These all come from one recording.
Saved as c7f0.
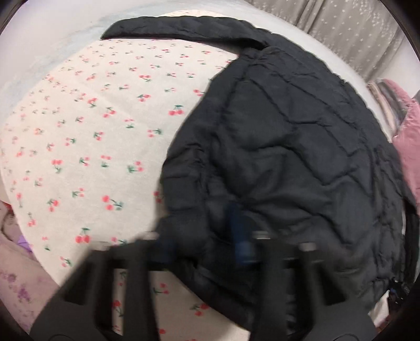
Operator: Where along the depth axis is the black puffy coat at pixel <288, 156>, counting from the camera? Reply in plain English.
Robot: The distance between the lens and the black puffy coat at pixel <288, 156> is 13 cm.
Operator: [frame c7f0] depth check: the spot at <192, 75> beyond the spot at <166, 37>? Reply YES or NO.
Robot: NO
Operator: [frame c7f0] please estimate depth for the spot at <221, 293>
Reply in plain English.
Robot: Measured from the camera, the spot at <221, 293> is 9 cm away.
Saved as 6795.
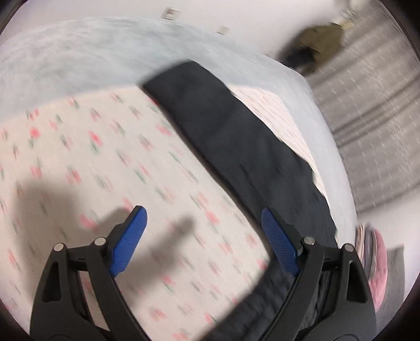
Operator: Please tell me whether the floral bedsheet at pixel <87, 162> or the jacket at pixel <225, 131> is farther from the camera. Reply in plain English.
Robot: Comparing the floral bedsheet at pixel <87, 162> with the jacket at pixel <225, 131>, the object at greater depth is the jacket.
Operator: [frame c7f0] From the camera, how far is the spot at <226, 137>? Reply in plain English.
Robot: The camera depth at the spot at <226, 137> is 13 cm.
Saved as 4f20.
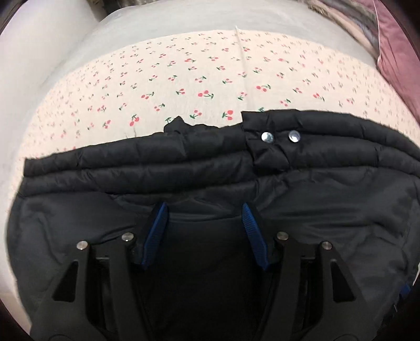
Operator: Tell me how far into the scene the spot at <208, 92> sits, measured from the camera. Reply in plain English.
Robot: The spot at <208, 92> sits 18 cm from the camera.
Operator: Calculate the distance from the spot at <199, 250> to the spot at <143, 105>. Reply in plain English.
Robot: Going straight from the spot at <199, 250> to the spot at <143, 105> covers 17 cm.
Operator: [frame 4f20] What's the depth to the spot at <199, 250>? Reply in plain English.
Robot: The estimated depth of the spot at <199, 250> from the camera is 10 cm.
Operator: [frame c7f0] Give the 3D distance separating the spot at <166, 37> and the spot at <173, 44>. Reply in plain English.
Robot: In the real scene, the spot at <166, 37> and the spot at <173, 44> are separated by 4 cm, point to point.
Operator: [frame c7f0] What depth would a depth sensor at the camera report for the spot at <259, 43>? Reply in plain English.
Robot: The range from the camera to the spot at <259, 43> is 23 cm.
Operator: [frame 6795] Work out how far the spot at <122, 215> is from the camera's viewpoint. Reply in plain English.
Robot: The camera sees the spot at <122, 215> at a depth of 12 cm.
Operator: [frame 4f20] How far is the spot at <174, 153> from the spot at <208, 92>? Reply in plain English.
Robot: Between the spot at <174, 153> and the spot at <208, 92>, the distance is 10 cm.
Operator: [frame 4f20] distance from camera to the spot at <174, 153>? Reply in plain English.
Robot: Measured from the camera, the spot at <174, 153> is 12 cm away.
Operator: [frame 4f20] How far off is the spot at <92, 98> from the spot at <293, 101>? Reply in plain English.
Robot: Taking depth into account, the spot at <293, 101> and the spot at <92, 98> are 30 cm apart.
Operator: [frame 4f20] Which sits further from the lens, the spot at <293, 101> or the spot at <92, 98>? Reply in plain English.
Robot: Checking the spot at <92, 98> against the spot at <293, 101>, the farther from the camera turns out to be the spot at <92, 98>.
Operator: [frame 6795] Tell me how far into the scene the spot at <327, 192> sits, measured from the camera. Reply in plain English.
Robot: Measured from the camera, the spot at <327, 192> is 44 cm away.
